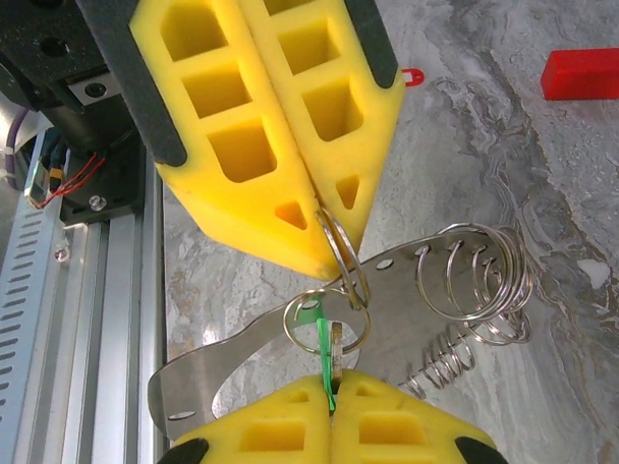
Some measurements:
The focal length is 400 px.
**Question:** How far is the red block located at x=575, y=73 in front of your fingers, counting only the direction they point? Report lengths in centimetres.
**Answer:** Roughly 28.2 centimetres ahead of the tips.

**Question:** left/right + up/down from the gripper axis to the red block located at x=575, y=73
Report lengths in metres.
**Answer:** Shift 0.204 metres right and 0.061 metres up.

